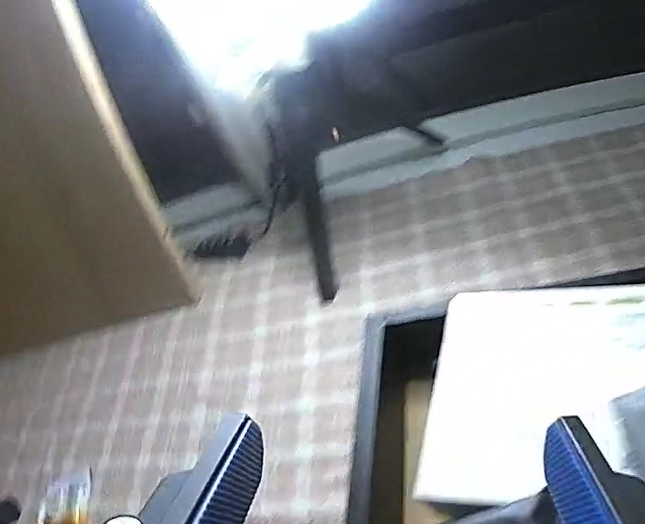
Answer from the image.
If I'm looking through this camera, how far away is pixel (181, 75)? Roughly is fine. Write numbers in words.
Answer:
five hundred four millimetres
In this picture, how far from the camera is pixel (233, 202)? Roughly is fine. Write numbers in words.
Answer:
five hundred ninety-three millimetres
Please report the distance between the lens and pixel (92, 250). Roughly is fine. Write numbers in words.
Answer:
four hundred ninety-two millimetres
